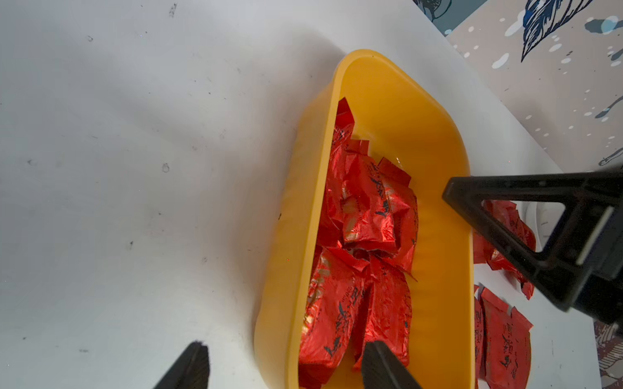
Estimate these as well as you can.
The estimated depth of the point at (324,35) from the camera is 28.3 cm.
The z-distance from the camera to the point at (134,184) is 15.6 cm.
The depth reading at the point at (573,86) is 55.3 cm.
